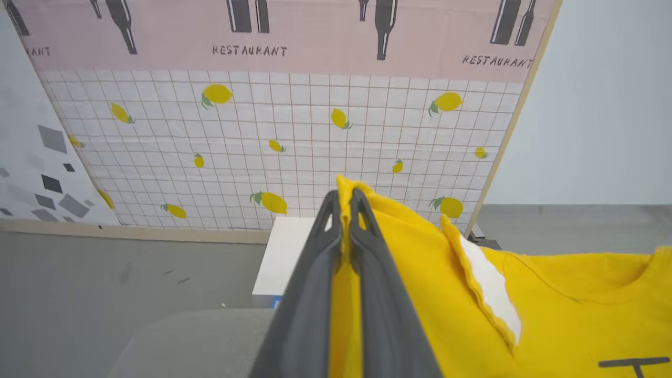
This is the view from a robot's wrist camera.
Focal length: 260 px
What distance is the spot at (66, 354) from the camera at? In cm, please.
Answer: 60.9 cm
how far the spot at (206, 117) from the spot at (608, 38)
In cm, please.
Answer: 120.1 cm
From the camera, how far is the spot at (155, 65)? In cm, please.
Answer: 58.7 cm
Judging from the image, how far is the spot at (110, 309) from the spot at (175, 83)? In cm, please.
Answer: 68.5 cm
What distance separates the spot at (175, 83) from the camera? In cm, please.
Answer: 61.0 cm
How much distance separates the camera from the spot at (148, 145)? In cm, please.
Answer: 70.1 cm
